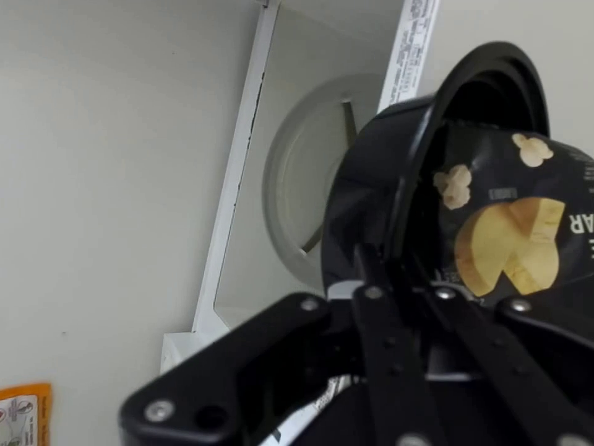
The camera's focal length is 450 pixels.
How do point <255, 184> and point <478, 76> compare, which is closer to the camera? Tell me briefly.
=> Pretty sure it's point <478, 76>.
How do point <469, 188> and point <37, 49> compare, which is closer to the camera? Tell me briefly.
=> Pretty sure it's point <469, 188>.
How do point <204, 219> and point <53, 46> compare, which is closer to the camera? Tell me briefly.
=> Pretty sure it's point <53, 46>.
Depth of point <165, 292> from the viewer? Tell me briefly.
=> Around 55.5 cm.
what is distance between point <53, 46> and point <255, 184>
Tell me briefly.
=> Approximately 24.2 cm.
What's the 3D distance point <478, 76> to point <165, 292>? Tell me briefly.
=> Approximately 44.7 cm.
